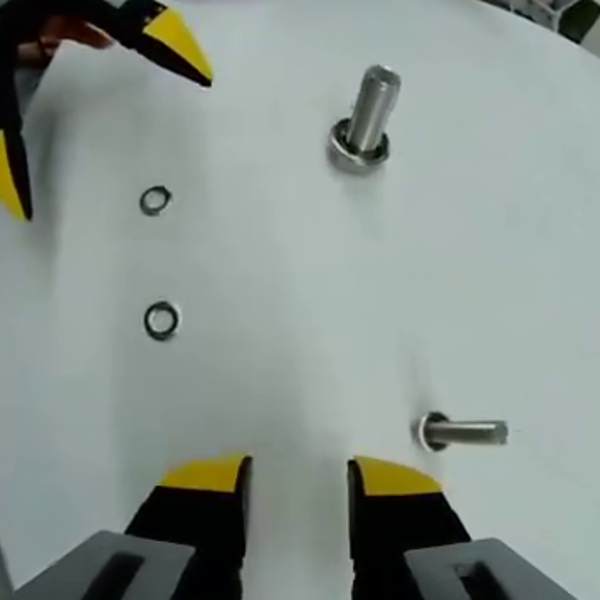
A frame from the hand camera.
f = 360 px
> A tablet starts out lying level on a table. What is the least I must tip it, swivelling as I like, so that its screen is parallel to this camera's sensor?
19°
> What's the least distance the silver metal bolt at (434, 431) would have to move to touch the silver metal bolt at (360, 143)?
133 mm
